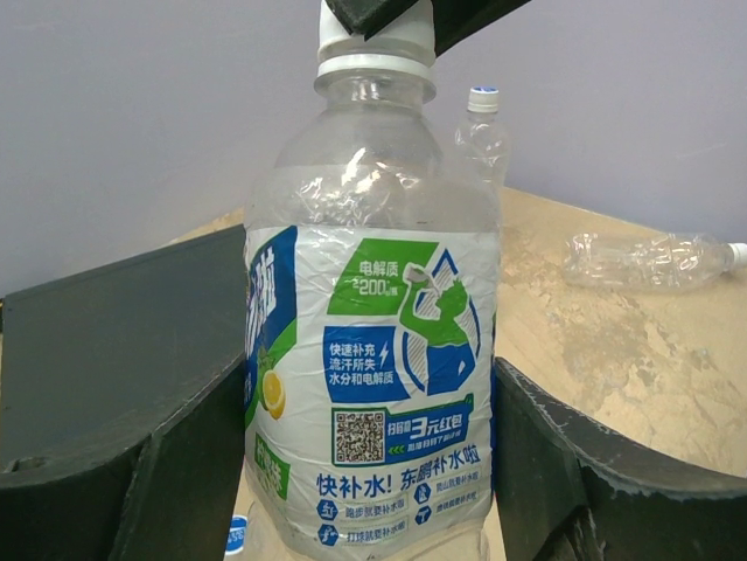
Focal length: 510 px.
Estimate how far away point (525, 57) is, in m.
0.740
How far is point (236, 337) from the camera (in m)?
0.478
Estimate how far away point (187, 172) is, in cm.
69.6
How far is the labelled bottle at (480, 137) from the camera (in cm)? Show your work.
Physical span ≈ 5.9 cm
Endpoints: (455, 137), (509, 137)
Span in pixels = 509 − 455 = 54 px
Depth = focal length × physical span ÷ span in pixels = 510 × 5.9 ÷ 54 = 55.7 cm
